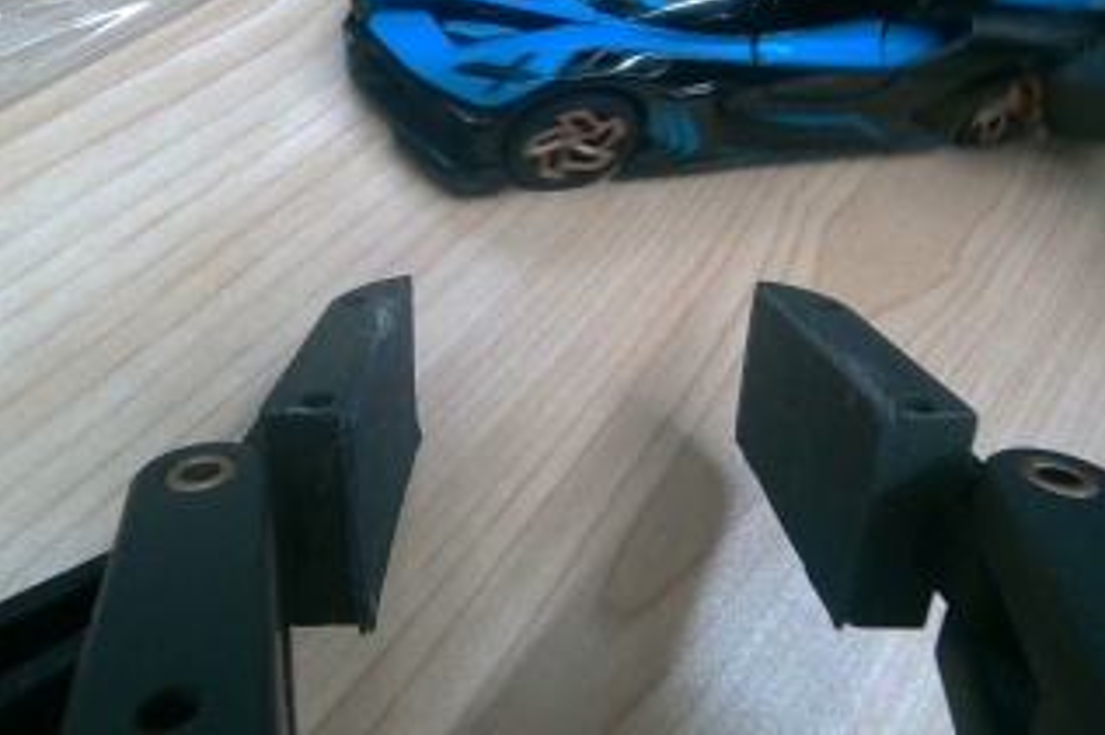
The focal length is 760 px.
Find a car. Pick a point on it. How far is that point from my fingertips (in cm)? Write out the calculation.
Where the fingertips would meet: at (577, 367), depth ≈ 11.4 cm
Car: at (590, 40), depth ≈ 12.0 cm
Forward = object depth − fingertip depth = 12.0 − 11.4 = 0.6 cm
Right of the fingertips ≈ 0.3 cm
Down from the fingertips ≈ -5.2 cm
Distance = √(forward² + right² + down²) = √(0.6² + 0.3² + (-5.2)²) = 5.2 cm
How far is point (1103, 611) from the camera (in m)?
0.050
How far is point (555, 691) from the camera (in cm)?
9.5
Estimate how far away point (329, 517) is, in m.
0.069
